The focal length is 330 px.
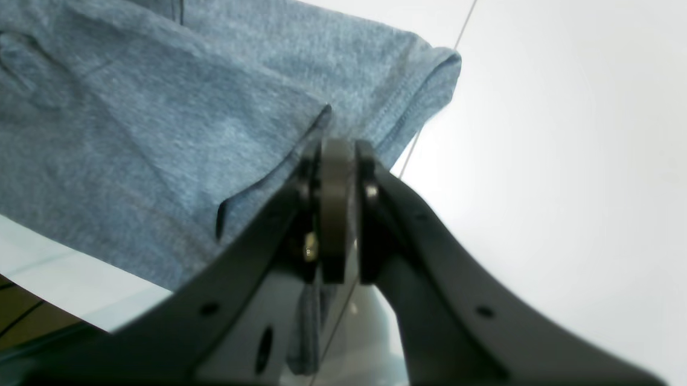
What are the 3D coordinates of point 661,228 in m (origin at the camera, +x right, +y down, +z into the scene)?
(0.189, 0.021, 0.192)

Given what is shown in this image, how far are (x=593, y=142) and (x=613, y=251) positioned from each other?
6.6cm

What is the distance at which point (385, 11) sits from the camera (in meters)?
0.212

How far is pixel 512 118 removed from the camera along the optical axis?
203 millimetres

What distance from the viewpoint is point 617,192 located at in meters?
0.196

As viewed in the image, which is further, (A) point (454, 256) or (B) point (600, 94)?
(B) point (600, 94)

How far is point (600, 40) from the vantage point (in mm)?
201

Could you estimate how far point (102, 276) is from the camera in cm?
21.9

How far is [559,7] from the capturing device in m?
0.204

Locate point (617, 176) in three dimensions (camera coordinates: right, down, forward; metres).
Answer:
(0.165, -0.010, 0.196)

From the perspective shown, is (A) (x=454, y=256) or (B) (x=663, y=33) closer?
(A) (x=454, y=256)

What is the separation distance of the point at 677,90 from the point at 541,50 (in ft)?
0.275

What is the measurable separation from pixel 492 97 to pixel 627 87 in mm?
81

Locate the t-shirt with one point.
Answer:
(140, 96)

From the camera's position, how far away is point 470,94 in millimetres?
206

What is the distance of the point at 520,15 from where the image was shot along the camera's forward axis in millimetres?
206

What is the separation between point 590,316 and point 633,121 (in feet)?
0.394
